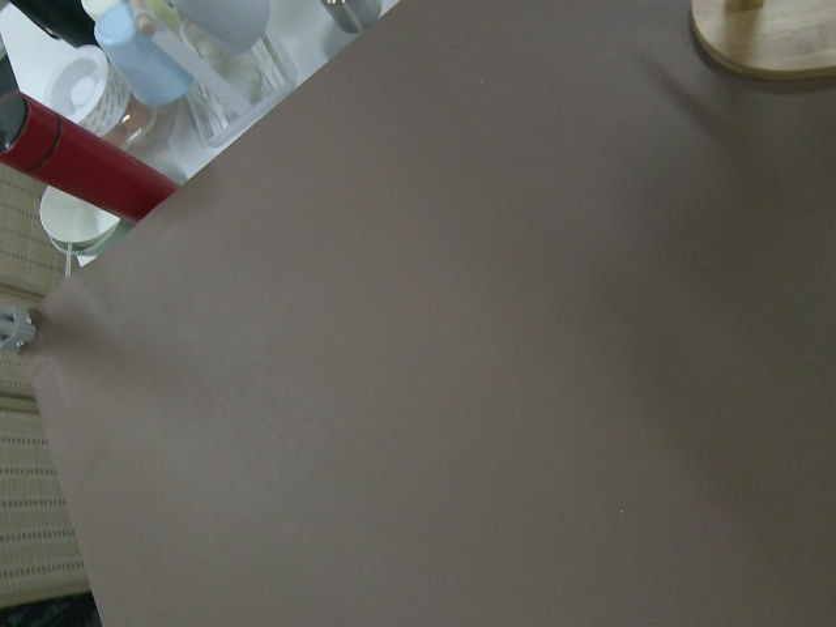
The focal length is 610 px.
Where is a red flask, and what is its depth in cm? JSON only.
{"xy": [79, 156], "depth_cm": 54.6}
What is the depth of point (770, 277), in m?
0.375
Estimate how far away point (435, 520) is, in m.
0.415
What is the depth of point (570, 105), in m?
0.453
